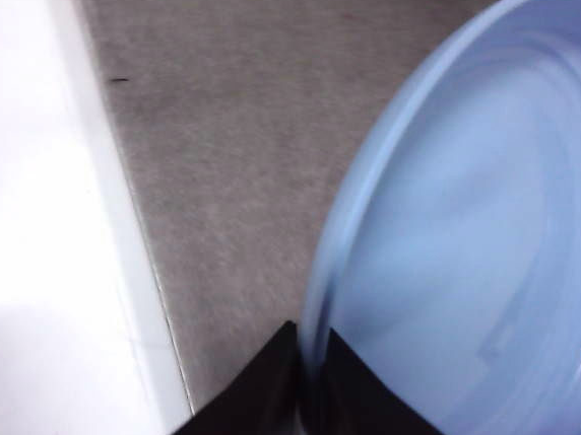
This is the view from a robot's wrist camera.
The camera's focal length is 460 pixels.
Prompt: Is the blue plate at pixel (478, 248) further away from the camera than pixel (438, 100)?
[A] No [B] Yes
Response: B

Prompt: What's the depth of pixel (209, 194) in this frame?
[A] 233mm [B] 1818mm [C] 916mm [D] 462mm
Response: A

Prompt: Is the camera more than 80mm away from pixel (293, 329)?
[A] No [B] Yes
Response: B

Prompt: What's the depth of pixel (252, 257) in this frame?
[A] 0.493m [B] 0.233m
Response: B

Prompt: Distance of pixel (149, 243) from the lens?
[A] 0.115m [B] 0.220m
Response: B

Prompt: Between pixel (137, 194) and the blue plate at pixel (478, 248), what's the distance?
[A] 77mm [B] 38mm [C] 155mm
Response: C

